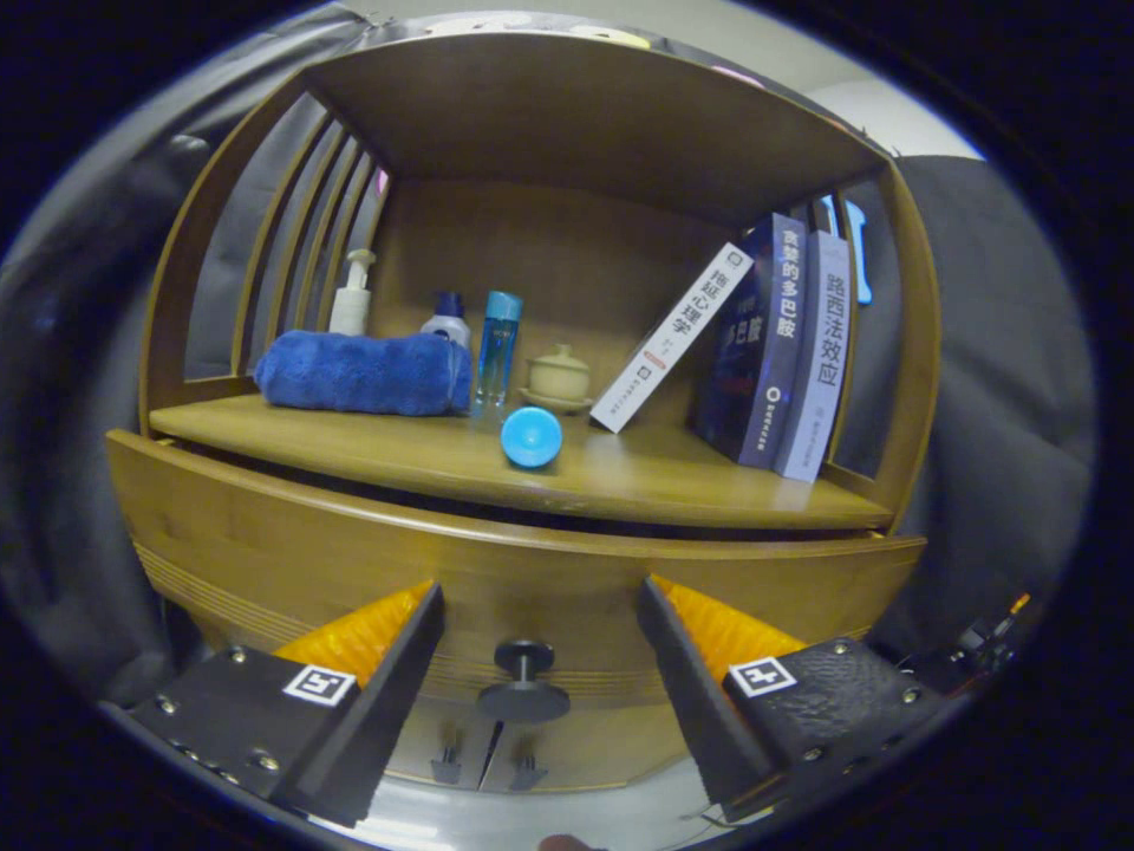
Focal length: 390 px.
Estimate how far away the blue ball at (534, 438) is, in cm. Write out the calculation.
True size ≈ 3.3 cm
Edge pixels: (500, 438), (562, 438)
Size in pixels = 562 − 500 = 62 px
Depth = focal length × true size / size in pixels = 390 × 3.3 / 62 = 20.8 cm
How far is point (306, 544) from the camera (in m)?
0.136
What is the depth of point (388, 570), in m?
0.139
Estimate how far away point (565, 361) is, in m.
0.395
